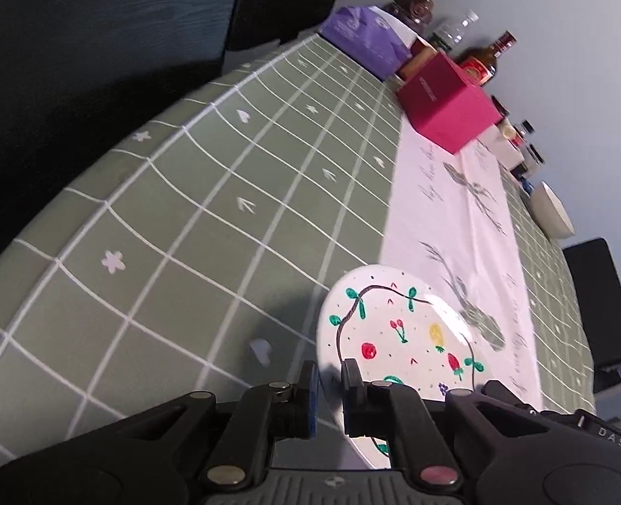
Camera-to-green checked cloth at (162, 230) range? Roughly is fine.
It's about 208 mm away.

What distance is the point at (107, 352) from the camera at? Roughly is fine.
Close to 155 mm.

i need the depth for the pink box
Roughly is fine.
Its depth is about 506 mm.

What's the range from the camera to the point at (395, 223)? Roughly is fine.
Its depth is about 361 mm.

